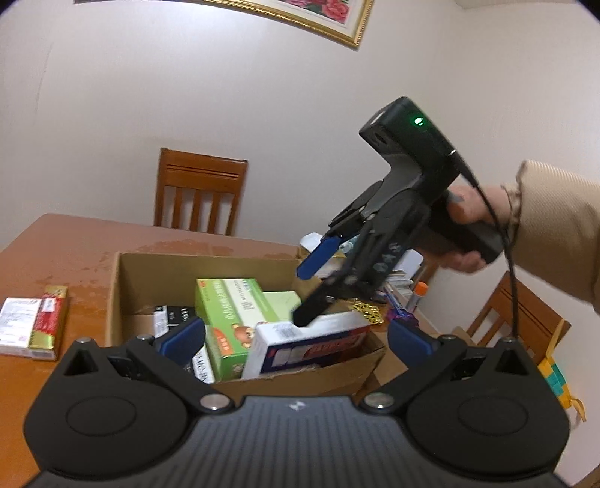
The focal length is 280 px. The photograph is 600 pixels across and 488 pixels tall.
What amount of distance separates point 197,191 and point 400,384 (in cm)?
118.5

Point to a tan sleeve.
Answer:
(555, 233)

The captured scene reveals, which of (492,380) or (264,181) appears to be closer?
(492,380)

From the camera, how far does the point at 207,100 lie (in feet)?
3.32

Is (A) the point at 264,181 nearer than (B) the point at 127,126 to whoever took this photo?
No

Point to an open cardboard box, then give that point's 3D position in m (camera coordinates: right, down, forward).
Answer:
[240,270], at (-0.087, 0.029, 0.417)

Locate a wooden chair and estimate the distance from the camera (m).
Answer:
[198, 189], 1.113 m

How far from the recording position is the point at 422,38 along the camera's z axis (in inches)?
43.56

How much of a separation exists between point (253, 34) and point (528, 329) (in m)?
1.58

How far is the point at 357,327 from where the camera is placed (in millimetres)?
286

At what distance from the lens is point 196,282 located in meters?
0.38

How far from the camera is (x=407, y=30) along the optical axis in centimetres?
106.8

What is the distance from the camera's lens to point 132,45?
776 mm

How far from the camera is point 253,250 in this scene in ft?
2.26

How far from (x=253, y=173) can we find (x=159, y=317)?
980 millimetres

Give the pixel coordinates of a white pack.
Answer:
[17,327]

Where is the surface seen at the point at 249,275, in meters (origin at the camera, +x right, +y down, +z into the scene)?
(-0.075, 0.036, 0.427)

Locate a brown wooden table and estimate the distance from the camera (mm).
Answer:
[75, 240], 448 mm

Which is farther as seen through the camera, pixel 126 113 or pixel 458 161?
pixel 126 113

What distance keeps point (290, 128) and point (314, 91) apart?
0.690ft

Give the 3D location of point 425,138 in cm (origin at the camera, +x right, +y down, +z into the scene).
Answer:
(9.2, -8.2, 17.7)

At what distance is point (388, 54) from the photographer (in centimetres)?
111.4
